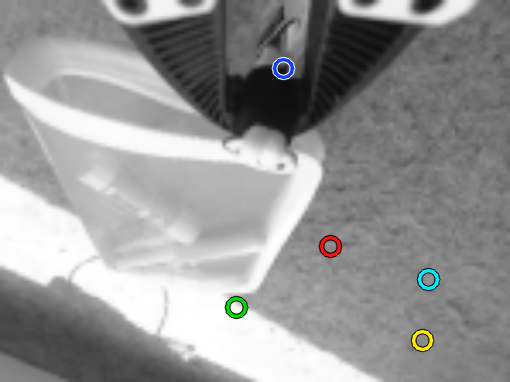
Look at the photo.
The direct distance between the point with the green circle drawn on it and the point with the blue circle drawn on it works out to 259 millimeters.
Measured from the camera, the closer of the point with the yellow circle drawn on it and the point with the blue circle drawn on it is the point with the blue circle drawn on it.
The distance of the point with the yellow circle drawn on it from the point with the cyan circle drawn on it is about 71 millimeters.
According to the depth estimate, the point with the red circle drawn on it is 290 millimeters from the camera.
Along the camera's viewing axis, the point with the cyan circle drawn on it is 295 millimeters out.
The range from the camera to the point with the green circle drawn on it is 331 millimeters.
